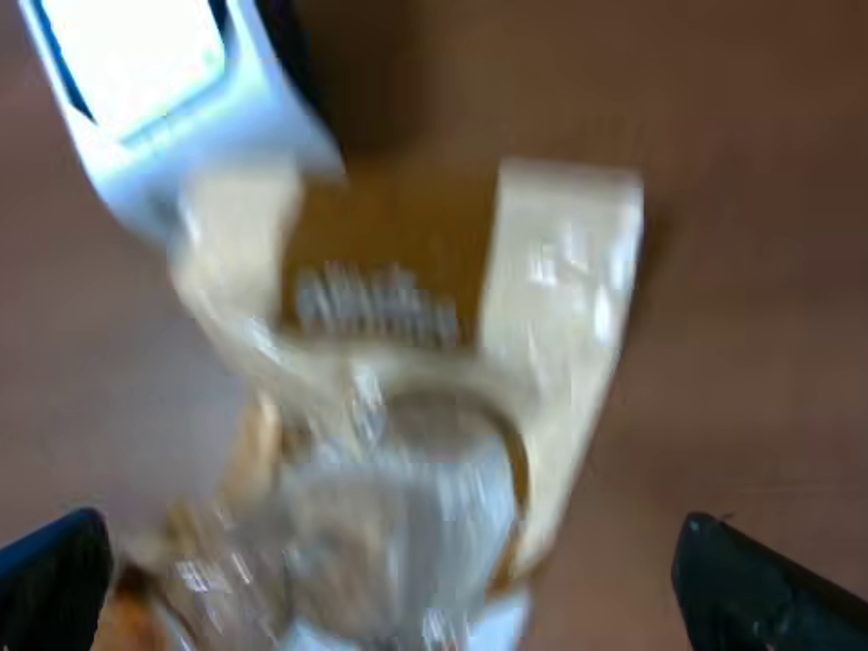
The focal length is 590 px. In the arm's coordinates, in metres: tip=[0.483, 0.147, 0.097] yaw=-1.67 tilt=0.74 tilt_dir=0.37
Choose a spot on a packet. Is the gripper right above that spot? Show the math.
Packet: at (456, 418)
Spot straight below the gripper: (510, 500)
Gap right in the picture ≈ -0.015 m
Gap up in the picture ≈ 0.026 m
Picture right, in the arm's axes = (cos(yaw), sin(yaw)) = (cos(-1.67), sin(-1.67)) = (-0.099, -0.995)
Picture up, in the arm's axes = (-sin(yaw), cos(yaw)) = (0.995, -0.099)
Move = gap right × picture right + gap up × picture up = -0.015 × (-0.099, -0.995) + 0.026 × (0.995, -0.099) = (0.027, 0.012) m
New position = tip + move = (0.483, 0.147) + (0.027, 0.012) = (0.510, 0.159) m
Length of the move = √(0.027² + 0.012²) = 0.030 m
Lined up (within 0.02 m)? 0.030 ≥ 0.02, so no
